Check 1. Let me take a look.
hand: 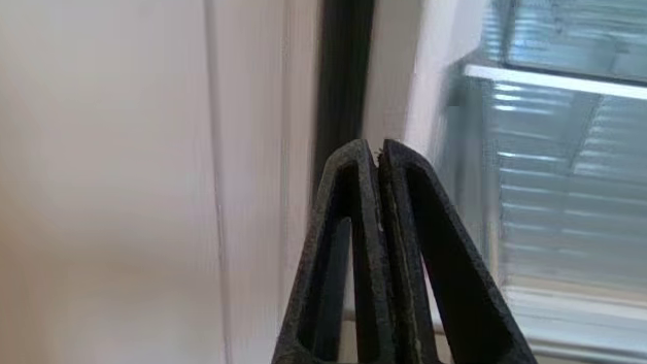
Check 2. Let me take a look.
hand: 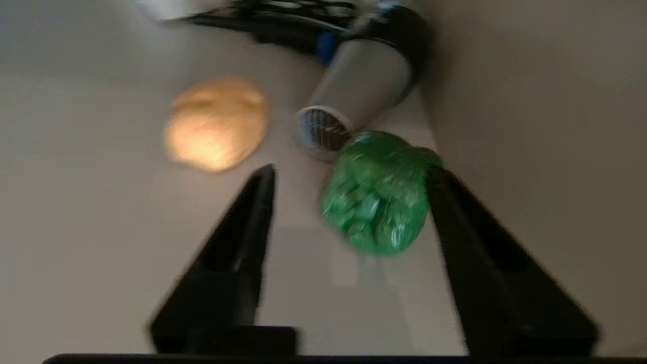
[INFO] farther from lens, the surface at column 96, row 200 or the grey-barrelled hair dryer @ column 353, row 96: grey-barrelled hair dryer @ column 353, row 96
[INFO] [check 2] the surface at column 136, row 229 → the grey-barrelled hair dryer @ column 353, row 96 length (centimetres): 17.4
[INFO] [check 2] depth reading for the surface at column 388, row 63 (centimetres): 26.8
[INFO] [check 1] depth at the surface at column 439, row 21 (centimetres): 41.6
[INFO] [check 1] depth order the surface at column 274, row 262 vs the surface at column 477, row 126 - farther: surface at column 274, row 262
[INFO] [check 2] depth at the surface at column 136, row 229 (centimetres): 19.5
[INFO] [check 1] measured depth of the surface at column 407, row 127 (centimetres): 45.5
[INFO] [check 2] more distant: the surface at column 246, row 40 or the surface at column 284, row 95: surface at column 246, row 40
